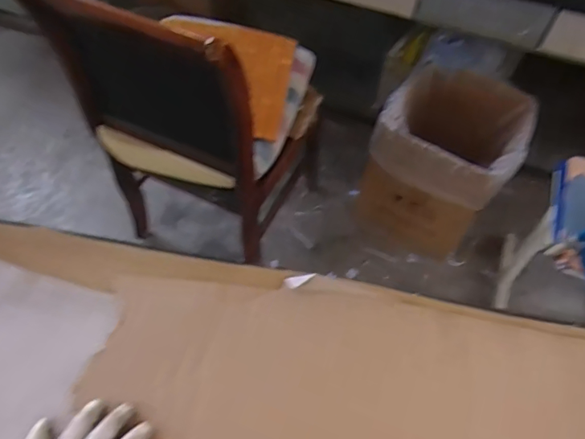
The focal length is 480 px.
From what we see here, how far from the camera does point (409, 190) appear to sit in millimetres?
1491

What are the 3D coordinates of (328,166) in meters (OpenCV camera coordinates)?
(0.144, -0.216, 1.959)

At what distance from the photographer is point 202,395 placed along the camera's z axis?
56.6cm

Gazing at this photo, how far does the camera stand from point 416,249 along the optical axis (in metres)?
1.527

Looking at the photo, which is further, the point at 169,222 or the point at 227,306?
the point at 169,222

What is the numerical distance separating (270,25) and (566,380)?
71.79 inches

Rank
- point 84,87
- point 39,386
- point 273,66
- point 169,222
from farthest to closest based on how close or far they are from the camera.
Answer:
point 169,222, point 273,66, point 84,87, point 39,386

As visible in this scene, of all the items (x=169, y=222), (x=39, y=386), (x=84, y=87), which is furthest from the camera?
(x=169, y=222)

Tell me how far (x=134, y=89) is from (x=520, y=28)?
107.1 centimetres

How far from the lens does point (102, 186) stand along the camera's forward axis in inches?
66.59

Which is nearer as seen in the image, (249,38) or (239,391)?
(239,391)

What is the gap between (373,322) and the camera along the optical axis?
2.014 feet

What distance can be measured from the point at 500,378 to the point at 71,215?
1.480m

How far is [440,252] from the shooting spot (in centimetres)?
150.3

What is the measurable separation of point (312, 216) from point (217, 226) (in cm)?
32.1

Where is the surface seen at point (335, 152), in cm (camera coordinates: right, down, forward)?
(17.8, -27.8, 201.1)

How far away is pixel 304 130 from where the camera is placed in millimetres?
1321

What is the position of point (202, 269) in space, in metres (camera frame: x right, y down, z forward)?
(-0.116, 0.064, 0.620)

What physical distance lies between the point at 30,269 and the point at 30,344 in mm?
96

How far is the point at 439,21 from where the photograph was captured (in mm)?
1469

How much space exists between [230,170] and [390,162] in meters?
0.515

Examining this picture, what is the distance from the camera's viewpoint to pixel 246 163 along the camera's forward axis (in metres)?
1.061

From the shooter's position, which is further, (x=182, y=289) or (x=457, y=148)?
(x=457, y=148)
